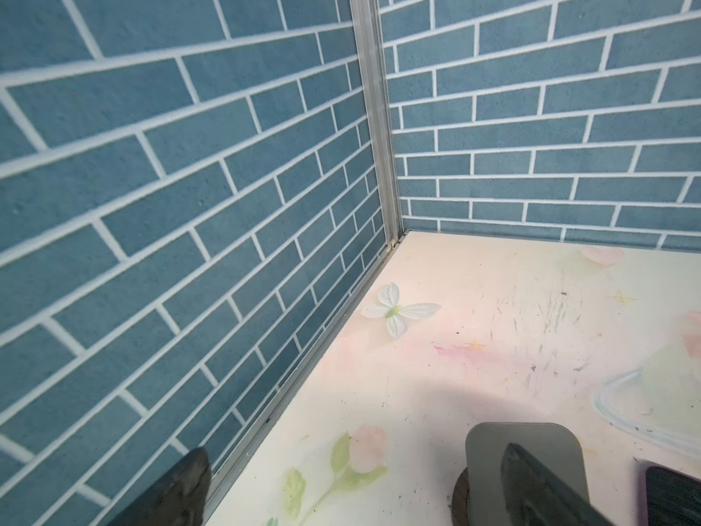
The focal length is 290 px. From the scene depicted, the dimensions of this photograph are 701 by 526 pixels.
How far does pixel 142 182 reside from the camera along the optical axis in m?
0.254

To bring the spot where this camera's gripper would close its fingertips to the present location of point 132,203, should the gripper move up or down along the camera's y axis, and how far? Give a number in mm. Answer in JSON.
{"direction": "up", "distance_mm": 103}

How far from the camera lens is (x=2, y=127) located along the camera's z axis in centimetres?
19.0

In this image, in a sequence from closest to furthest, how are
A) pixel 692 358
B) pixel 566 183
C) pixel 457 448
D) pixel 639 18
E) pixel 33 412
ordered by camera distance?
pixel 33 412 → pixel 457 448 → pixel 692 358 → pixel 639 18 → pixel 566 183

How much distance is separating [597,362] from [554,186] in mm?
287

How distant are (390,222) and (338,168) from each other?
0.684 feet

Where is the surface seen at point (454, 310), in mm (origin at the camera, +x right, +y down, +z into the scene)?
(151, 68, 421)

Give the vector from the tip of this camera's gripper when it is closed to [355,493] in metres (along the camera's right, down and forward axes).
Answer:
(0.005, 0.145, 0.173)

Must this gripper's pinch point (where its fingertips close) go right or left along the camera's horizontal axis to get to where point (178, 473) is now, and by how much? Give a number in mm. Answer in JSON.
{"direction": "left", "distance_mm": 46}

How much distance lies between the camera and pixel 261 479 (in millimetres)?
290

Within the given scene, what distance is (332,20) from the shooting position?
0.442 meters

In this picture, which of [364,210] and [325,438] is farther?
[364,210]

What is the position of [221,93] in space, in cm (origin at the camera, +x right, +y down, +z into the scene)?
(-12.8, -15.6, 30.9)

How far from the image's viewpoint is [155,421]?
11.05 inches

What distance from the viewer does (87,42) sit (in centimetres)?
22.1

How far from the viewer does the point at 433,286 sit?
1.550 feet

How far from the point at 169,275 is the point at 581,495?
0.354 meters

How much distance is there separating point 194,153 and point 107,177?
0.250 ft

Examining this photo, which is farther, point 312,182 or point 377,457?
point 312,182

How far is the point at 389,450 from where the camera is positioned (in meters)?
0.287

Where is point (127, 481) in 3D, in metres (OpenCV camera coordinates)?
(-0.210, 0.191, 0.263)

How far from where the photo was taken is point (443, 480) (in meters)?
0.255

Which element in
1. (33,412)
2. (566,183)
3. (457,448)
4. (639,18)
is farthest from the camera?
(566,183)

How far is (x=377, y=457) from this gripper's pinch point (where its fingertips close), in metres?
0.234

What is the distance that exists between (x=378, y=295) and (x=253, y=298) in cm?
20.5

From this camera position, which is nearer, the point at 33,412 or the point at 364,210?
the point at 33,412

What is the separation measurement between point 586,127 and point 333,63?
37.3 cm
